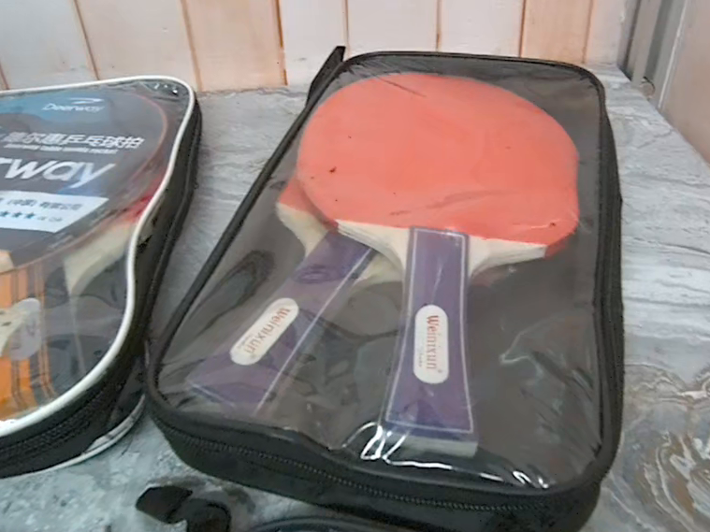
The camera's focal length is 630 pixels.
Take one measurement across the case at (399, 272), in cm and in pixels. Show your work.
Real span: about 17.6 cm
Endpoints: (229, 226), (621, 332)
Span in the image = sqrt((621 - 229)^2 + (332 - 226)^2) = 406 px
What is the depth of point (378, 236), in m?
0.280
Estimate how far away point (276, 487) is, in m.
0.211
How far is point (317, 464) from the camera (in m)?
0.201
